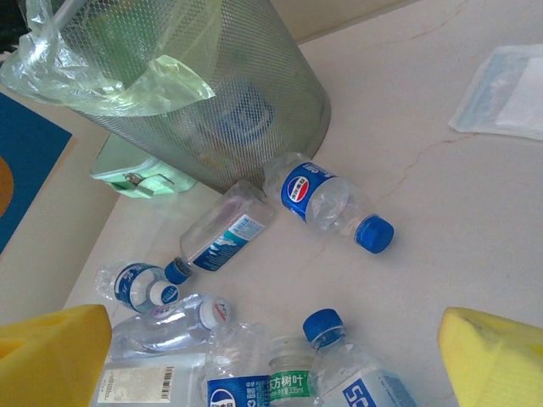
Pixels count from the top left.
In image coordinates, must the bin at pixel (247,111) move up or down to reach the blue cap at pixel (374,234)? down
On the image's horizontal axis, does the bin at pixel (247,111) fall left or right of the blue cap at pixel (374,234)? left
